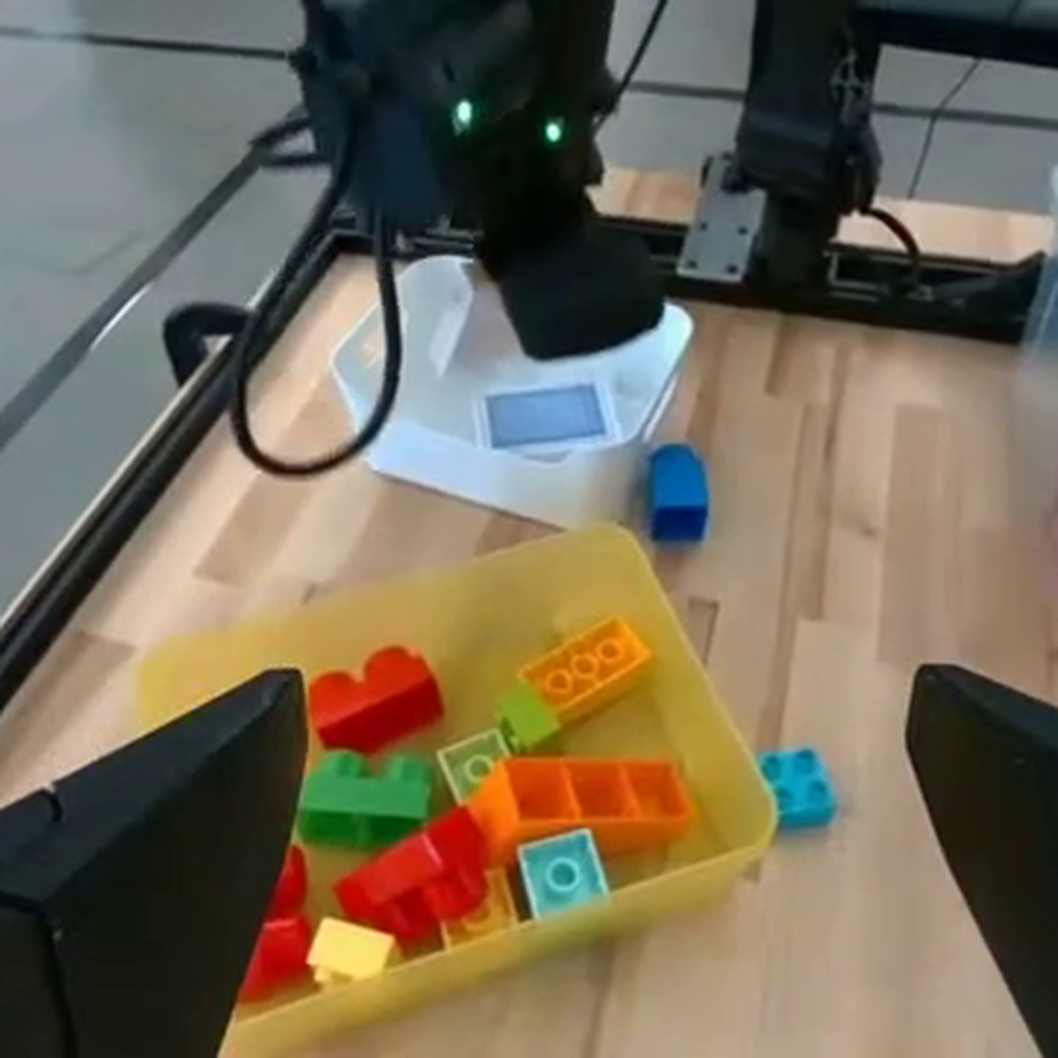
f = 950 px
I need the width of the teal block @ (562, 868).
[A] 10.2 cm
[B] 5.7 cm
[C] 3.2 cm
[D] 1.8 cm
C
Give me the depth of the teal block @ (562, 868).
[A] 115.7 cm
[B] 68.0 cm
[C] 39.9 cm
C
